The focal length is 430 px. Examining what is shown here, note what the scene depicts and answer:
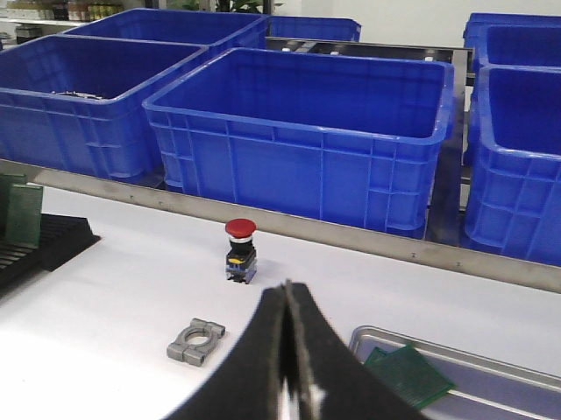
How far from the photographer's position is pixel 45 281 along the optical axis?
0.544m

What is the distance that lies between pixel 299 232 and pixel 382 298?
167 mm

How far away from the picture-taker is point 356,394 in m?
0.067

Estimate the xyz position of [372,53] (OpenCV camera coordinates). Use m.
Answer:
(0.306, -0.476, 1.412)

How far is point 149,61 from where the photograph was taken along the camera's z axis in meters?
0.951

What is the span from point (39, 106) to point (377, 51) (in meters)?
1.058

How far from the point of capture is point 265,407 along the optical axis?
64 millimetres

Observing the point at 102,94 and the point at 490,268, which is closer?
the point at 490,268

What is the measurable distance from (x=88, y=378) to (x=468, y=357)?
14.53 inches

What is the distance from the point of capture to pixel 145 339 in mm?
457

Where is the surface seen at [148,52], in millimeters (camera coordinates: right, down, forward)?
(-280, -319, 940)

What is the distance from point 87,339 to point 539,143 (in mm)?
756

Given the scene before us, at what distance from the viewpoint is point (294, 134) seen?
0.567 metres

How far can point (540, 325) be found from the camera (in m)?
0.487

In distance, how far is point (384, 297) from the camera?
1.729ft

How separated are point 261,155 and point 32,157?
18.11 inches

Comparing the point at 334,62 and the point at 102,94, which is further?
the point at 102,94

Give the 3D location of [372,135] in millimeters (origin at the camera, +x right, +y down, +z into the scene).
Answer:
(116, -79, 527)

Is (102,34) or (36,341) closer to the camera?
(36,341)

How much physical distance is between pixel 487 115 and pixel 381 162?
15.7cm

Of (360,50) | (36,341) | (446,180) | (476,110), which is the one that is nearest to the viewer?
(36,341)

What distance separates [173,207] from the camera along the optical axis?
71.0cm

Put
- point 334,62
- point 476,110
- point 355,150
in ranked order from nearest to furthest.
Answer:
point 355,150 → point 476,110 → point 334,62
